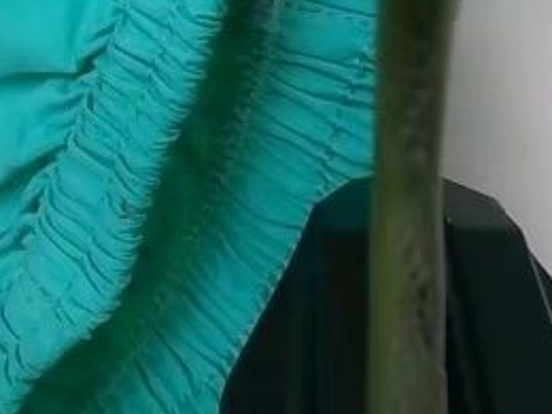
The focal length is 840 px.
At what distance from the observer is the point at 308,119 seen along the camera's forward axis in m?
0.104

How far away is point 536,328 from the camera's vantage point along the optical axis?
68 millimetres

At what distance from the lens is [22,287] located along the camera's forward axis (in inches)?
4.37

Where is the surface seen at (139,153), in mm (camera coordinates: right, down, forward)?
(-16, -7, 101)

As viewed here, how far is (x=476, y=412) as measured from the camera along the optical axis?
65 millimetres

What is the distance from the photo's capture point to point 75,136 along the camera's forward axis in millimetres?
106

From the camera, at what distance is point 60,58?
0.350 feet

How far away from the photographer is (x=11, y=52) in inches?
4.28

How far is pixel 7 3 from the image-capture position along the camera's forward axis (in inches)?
4.29

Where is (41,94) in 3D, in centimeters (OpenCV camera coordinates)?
(-3.1, -1.5, 11.1)

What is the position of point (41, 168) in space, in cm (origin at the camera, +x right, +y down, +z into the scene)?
(-3.1, -0.5, 11.3)

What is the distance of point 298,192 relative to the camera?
10.6 centimetres
